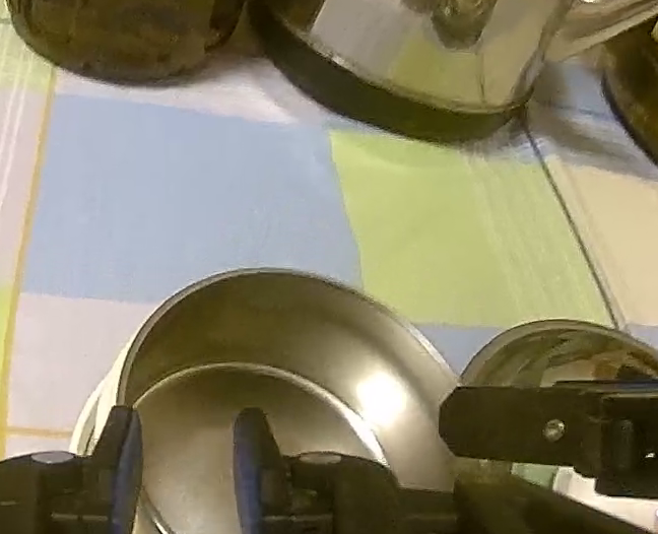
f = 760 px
Question: What's the depth to the point at (433, 148)?
Answer: 20.0 inches.

Question: Let me know the depth of the point at (646, 90).
Answer: It's 22.9 inches away.

Question: the depth at the point at (295, 154)?
Answer: Its depth is about 18.0 inches.

Question: Tell me how far into the scene the point at (649, 334) sits, measured from the camera.
Answer: That's 18.1 inches.

Question: Find the real distance, not the image one, between the point at (392, 243) and the point at (646, 90).
Answer: Best guess: 11.9 inches.

Question: Quick one: depth of the point at (333, 113)?
Answer: I'd estimate 19.6 inches.

